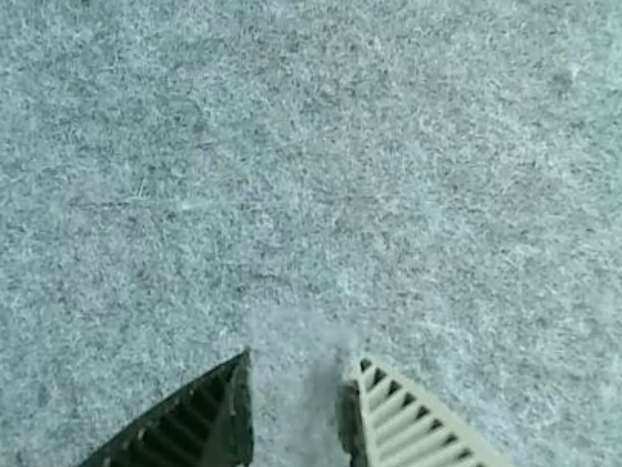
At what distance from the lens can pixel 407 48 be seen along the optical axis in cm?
20.3

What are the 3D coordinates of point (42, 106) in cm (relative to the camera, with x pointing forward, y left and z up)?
(19.6, 7.6, 3.6)

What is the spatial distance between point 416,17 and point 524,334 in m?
0.095

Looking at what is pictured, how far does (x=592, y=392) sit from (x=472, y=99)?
0.085 metres

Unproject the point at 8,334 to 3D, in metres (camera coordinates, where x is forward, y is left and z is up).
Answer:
(0.179, 0.080, -0.026)

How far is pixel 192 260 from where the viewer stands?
0.609 ft

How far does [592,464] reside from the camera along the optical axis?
0.564 feet

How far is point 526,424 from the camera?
6.85 inches

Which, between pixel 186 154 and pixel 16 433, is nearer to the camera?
pixel 16 433

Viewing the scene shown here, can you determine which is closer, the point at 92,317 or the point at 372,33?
the point at 92,317

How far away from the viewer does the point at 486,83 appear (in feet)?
0.657

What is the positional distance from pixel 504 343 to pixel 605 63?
86 mm

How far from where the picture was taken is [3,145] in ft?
0.631

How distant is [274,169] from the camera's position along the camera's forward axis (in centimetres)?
19.2

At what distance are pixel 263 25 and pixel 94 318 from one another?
96mm

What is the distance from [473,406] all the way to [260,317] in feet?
0.194

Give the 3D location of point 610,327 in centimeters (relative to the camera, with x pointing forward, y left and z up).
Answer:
(18.2, -7.7, -2.4)

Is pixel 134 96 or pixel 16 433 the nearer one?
pixel 16 433

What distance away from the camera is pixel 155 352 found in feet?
0.588

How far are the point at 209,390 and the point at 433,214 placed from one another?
8.8 centimetres

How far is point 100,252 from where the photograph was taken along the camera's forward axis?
0.611 ft
